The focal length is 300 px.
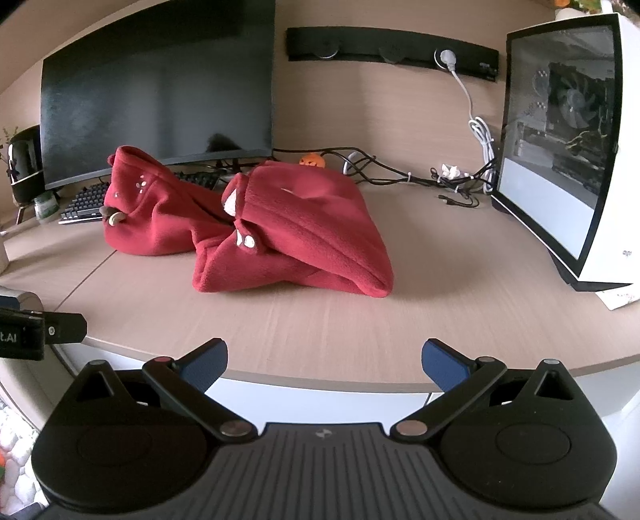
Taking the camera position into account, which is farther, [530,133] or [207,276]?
[530,133]

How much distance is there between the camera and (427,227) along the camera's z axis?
0.48 metres

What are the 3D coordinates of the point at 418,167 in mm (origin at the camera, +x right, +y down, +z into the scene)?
(225, -254, 653)

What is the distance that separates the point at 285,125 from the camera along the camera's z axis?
2.059 feet

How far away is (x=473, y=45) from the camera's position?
46.0 centimetres

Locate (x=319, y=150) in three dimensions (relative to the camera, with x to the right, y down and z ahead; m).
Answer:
(-0.010, -0.263, 0.598)

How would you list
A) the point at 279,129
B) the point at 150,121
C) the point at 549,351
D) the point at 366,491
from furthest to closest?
the point at 279,129 → the point at 150,121 → the point at 549,351 → the point at 366,491

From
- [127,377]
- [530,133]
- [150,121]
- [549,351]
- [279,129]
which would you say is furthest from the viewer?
[279,129]

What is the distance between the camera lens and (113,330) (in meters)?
0.27

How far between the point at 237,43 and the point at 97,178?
1.676ft

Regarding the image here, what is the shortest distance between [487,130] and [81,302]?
0.83 m

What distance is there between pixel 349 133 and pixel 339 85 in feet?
0.39

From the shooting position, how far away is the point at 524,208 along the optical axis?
0.48 meters

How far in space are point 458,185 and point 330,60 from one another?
41.1cm

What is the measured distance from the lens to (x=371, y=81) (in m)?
0.56

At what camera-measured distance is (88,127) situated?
50.6 cm

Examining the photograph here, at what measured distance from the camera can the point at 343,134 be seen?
0.63 m

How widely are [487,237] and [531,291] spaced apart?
0.507ft

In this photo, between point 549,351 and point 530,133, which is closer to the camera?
point 549,351

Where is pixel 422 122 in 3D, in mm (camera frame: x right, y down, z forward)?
(228, -349, 598)

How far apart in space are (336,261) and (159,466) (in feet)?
0.79

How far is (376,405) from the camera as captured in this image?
0.24m

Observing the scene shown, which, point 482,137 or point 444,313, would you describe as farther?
point 482,137
